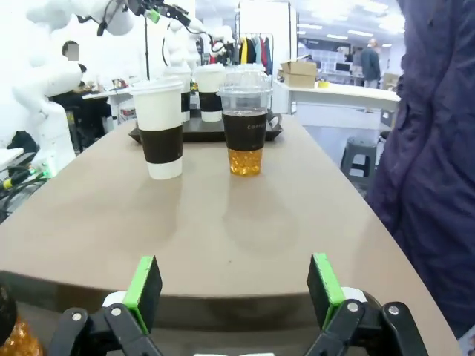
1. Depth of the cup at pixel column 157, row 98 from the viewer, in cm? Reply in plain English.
Somewhere near 38.4 cm.
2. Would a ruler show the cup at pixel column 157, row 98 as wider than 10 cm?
No.
